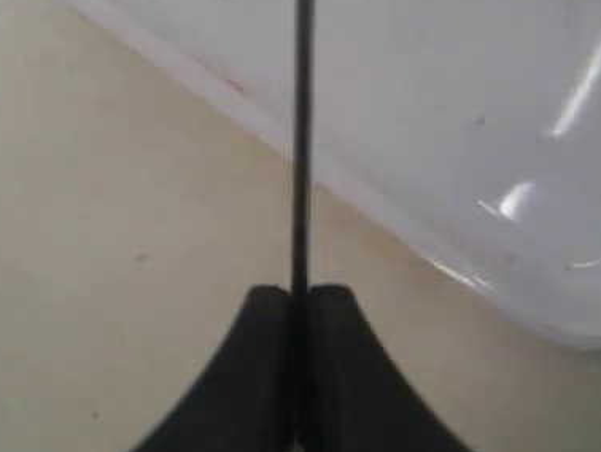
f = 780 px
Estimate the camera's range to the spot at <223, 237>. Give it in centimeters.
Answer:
21.8 centimeters.
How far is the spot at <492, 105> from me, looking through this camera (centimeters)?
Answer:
19.8 centimeters.
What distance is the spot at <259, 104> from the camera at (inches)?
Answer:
8.1 inches.
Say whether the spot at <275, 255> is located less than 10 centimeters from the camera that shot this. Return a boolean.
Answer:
False
